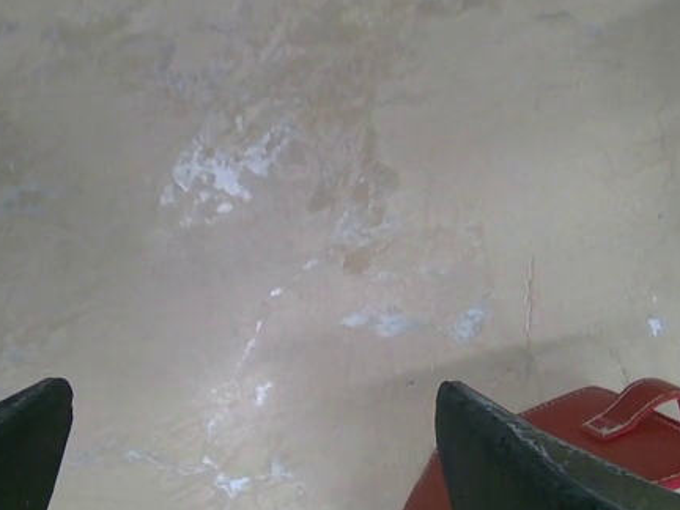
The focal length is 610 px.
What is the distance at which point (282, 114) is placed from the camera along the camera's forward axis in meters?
0.329

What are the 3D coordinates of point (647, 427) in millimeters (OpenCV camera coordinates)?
(115, 65, 234)

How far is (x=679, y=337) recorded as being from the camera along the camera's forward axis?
0.301 m

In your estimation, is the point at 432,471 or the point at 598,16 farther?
the point at 598,16

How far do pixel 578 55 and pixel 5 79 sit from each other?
312 mm

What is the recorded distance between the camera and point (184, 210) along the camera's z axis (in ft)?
1.061

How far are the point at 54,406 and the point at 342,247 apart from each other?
0.201 m

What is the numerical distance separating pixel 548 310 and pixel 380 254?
8.6cm

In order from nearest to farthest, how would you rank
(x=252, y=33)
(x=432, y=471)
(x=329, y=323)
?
(x=432, y=471), (x=329, y=323), (x=252, y=33)

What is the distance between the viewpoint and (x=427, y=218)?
31.6 centimetres

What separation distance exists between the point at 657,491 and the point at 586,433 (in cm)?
16.9

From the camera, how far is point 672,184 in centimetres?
31.2

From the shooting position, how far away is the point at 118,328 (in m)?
0.315

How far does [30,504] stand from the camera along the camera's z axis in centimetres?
11.6

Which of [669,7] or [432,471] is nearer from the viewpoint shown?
[432,471]

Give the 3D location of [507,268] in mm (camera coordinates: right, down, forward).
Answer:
(82, 7, 310)

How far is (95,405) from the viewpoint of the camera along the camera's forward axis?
12.18 inches

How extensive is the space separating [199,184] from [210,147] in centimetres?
2.1

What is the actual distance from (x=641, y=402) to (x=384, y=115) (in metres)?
0.180

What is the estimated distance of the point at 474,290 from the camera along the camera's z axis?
0.309m

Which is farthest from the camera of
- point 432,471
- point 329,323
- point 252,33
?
point 252,33

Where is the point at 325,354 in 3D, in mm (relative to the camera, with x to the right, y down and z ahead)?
(-8, 51, 308)
